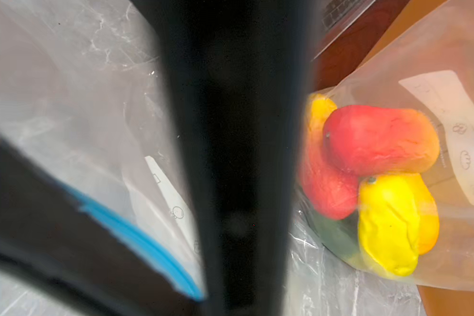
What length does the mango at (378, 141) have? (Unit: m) Roughly 0.094 m.
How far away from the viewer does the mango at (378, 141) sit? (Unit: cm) Roughly 26.2 cm.
